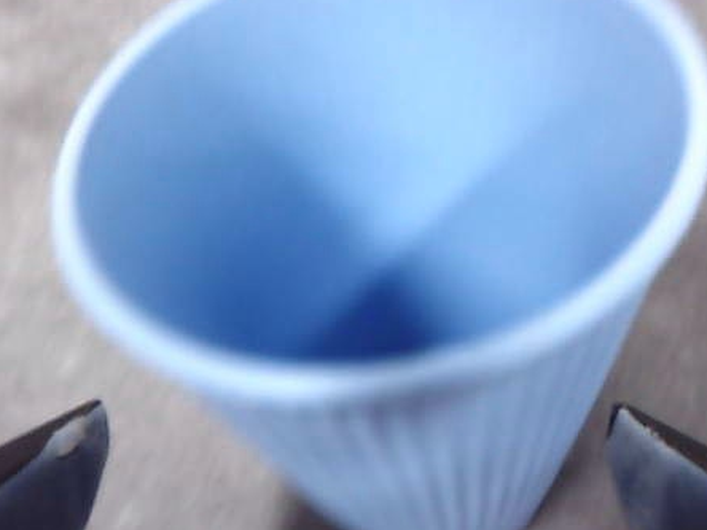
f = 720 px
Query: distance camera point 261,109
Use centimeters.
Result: 12.1cm.
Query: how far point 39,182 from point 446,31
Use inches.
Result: ~7.7in
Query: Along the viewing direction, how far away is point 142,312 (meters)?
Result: Roughly 0.087m.
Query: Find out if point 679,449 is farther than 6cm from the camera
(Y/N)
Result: Y.
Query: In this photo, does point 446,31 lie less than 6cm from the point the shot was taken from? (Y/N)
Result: N.
